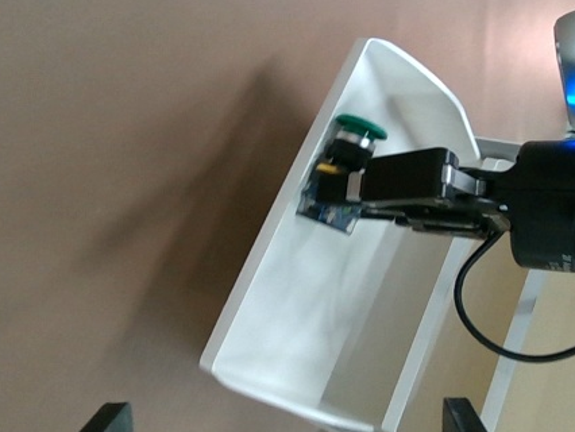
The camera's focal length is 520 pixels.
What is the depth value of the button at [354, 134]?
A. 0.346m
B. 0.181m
A.
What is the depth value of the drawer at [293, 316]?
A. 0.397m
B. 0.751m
A.
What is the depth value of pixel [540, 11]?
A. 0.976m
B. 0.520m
A.
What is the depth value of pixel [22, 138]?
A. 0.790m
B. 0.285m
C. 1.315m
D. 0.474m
B.
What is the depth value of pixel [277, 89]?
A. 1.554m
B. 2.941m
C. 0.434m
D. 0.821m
C.
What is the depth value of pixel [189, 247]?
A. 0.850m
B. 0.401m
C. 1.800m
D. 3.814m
B.
